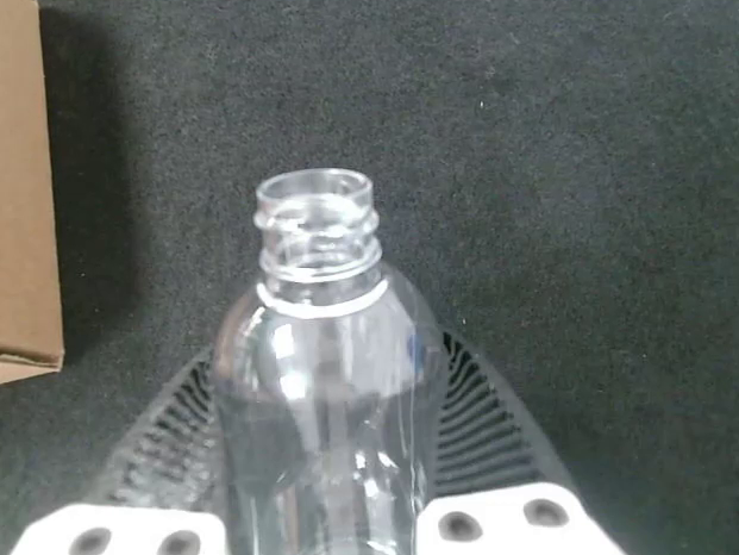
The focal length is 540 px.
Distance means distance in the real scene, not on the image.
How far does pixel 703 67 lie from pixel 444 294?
4.71 inches

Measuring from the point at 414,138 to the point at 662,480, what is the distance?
0.130 meters

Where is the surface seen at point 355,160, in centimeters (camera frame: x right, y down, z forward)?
(-0.5, -4.1, 18.7)

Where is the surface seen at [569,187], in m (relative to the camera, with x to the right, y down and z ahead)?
(0.066, -0.030, 0.180)

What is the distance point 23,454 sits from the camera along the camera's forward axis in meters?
0.170

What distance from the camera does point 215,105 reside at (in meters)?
0.195

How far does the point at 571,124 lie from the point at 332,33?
0.301 ft

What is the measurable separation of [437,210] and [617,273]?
0.196 feet

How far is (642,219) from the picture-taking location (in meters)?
0.176

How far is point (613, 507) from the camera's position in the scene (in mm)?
155

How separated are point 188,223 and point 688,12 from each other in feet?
0.622

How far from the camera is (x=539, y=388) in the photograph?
16.5cm

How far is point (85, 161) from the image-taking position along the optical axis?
0.634 ft

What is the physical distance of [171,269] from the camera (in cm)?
18.1

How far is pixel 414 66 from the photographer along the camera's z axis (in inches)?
7.63

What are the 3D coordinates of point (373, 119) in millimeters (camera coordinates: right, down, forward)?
(1, -56, 190)

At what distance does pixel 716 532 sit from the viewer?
0.152m

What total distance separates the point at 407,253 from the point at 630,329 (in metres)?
0.072
